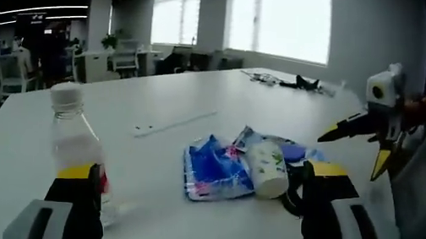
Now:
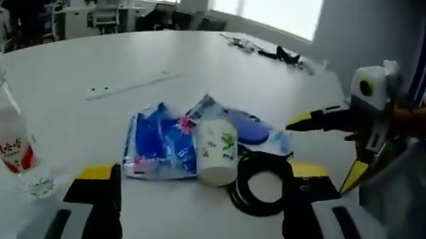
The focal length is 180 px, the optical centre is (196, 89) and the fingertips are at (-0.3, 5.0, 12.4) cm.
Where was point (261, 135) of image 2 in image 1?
[299, 154]
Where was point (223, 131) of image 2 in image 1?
[272, 150]
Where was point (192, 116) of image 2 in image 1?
[237, 144]
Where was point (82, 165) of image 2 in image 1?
[146, 193]
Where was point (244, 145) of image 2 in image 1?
[288, 163]
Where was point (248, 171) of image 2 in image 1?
[295, 183]
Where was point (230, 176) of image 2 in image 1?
[283, 186]
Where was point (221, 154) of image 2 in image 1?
[274, 168]
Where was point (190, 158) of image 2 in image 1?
[244, 179]
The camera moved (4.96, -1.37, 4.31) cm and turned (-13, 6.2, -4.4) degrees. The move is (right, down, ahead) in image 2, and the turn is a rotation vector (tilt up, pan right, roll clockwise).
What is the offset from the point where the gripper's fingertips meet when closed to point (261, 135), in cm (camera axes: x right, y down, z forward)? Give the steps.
Match in image 1: (299, 154)
Lens distortion: too large to triangulate
Estimated depth ≈ 32.7 cm
Right of the camera ≈ 12.8 cm
Down from the camera ≈ 9.0 cm
Offset = (right, down, depth) - fingertips = (12.8, 9.0, 32.7) - (-0.3, 5.0, 12.4) = (13.1, 4.0, 20.3) cm
Between the fingers? no
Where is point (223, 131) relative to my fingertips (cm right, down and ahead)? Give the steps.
Match in image 1: (272, 150)
Lens distortion: too large to triangulate
Estimated depth ≈ 24.3 cm
Right of the camera ≈ 3.8 cm
Down from the camera ≈ 5.8 cm
Offset = (right, down, depth) - fingertips = (3.8, 5.8, 24.3) - (-0.3, 5.0, 12.4) = (4.1, 0.8, 11.9) cm
Between the fingers? no
